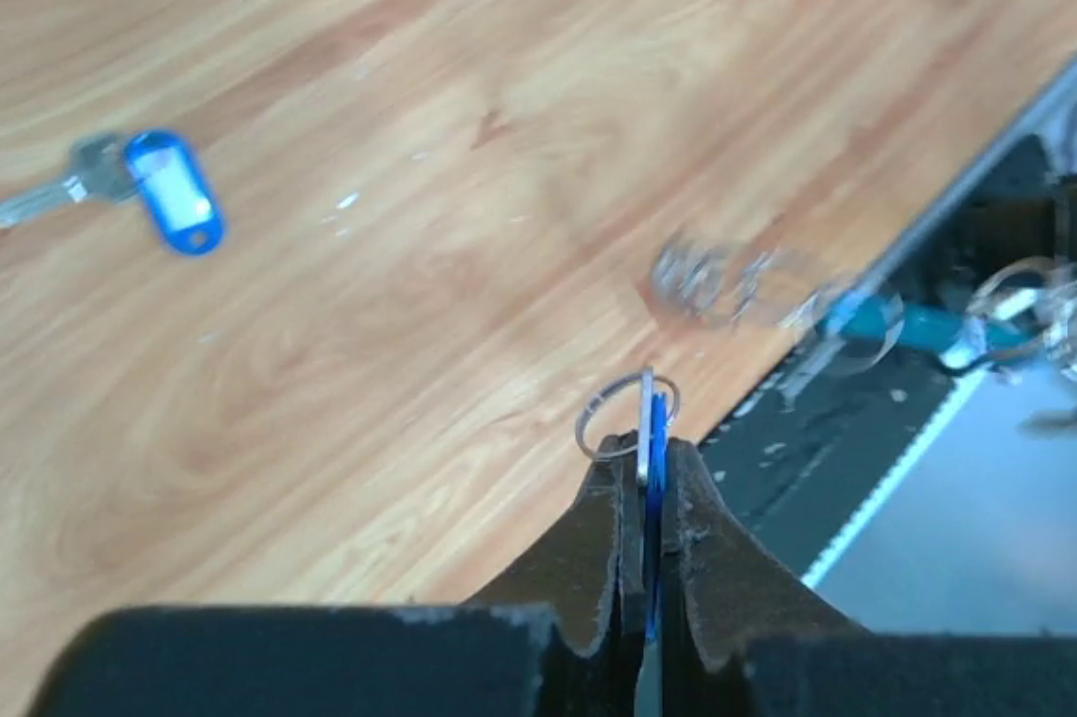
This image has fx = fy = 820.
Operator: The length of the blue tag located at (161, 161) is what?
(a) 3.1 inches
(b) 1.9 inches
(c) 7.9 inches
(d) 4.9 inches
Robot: b
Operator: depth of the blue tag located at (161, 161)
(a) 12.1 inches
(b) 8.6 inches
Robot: a
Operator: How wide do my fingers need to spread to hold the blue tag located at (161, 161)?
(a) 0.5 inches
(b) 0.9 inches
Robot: b
